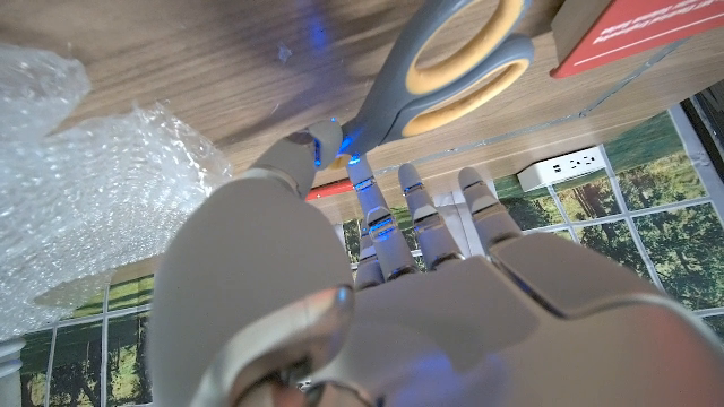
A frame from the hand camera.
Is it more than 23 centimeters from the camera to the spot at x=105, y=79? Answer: nope
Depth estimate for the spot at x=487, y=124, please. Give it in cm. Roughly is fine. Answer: roughly 30 centimeters
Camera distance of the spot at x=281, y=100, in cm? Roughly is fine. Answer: roughly 17 centimeters
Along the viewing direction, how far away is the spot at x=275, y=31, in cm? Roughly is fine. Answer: roughly 13 centimeters
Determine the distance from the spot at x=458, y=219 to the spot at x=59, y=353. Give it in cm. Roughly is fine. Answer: roughly 100 centimeters
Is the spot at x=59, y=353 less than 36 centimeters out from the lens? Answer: nope
